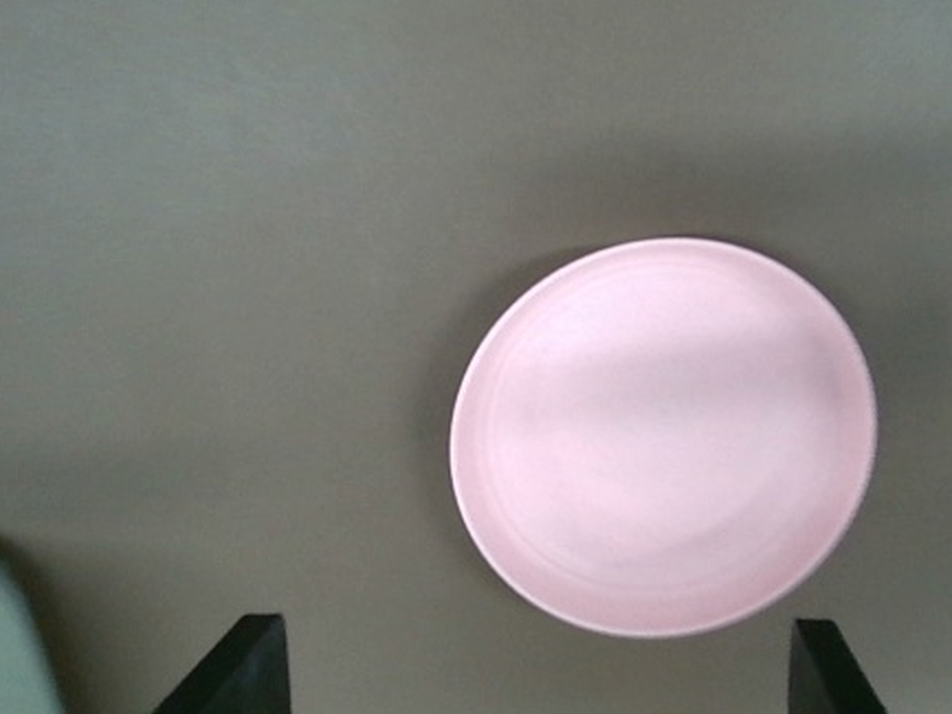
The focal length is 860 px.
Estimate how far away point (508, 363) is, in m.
0.404
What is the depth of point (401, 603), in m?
0.436
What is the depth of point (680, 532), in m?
0.438
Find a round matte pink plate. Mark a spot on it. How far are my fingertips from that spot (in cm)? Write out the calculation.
Where the fingertips would meet: pixel (538, 669), depth ≈ 16.4 cm
Round matte pink plate: pixel (665, 416), depth ≈ 42.3 cm
Ahead = object depth - fingertip depth = 42.3 - 16.4 = 25.9 cm
Right of the fingertips ≈ 4.7 cm
Down from the fingertips ≈ -2.8 cm
Total distance = √(ahead² + right² + down²) = √(25.9² + 4.7² + (-2.8)²) = 26.5 cm
